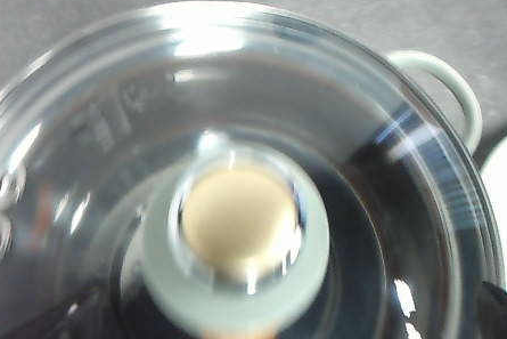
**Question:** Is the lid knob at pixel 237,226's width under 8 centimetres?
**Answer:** Yes.

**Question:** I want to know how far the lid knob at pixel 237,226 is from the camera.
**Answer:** Roughly 17.1 centimetres from the viewpoint.

